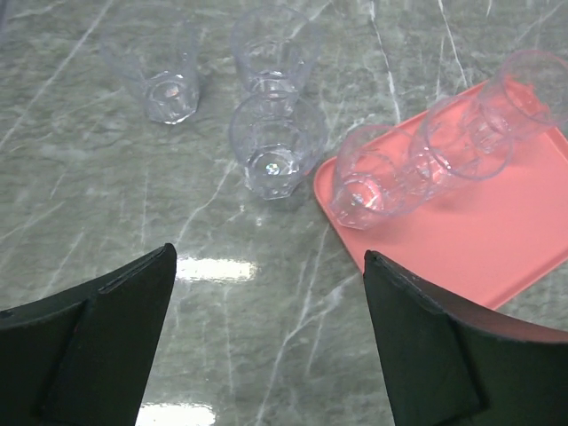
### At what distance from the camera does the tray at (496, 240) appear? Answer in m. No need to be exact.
0.38 m

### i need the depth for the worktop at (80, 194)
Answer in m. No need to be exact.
0.36 m

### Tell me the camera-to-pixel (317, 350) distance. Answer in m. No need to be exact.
0.34 m

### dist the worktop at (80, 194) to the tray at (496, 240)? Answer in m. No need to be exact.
0.45 m

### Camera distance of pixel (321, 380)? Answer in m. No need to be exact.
0.33 m

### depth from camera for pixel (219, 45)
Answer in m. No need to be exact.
0.42 m

